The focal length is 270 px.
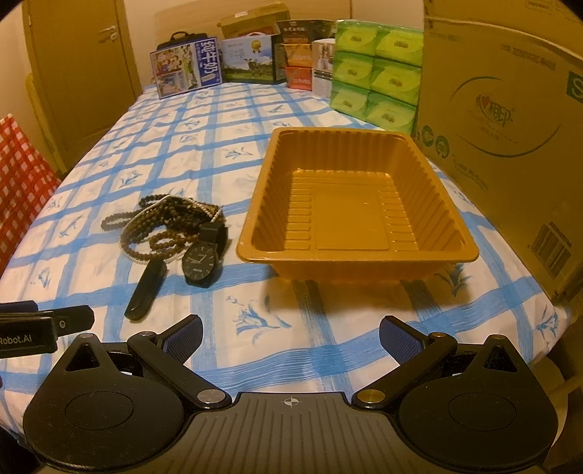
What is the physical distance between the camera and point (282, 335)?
0.231m

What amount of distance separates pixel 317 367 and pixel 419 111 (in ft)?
1.543

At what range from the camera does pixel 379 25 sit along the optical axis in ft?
1.309

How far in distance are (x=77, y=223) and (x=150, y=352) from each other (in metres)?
0.450

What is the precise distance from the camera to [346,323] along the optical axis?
0.770 feet

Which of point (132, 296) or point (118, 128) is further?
point (118, 128)

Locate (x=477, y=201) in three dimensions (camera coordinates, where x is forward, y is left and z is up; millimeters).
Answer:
(338, -279, 75)

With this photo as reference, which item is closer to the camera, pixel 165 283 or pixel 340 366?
pixel 340 366

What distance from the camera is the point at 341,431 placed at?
0.046 m

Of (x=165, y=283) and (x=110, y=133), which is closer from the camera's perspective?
(x=165, y=283)

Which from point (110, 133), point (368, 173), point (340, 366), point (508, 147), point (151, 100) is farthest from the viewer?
point (151, 100)

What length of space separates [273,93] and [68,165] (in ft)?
6.784

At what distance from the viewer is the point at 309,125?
54.9 centimetres

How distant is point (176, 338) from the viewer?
9.7cm

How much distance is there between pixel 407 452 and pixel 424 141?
524mm

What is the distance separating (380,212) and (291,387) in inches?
9.46

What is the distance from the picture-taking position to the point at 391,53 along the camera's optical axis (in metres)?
0.416

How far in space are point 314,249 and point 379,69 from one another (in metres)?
0.444

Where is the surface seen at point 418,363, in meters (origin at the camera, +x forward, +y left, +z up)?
(0.069, -0.037, -0.033)

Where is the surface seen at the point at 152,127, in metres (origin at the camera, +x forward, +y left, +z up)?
(0.636, 0.390, 0.347)

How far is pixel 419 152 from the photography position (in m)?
0.327

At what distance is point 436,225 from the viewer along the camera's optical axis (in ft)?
0.852

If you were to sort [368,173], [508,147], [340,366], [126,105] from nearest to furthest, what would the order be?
1. [340,366]
2. [508,147]
3. [368,173]
4. [126,105]
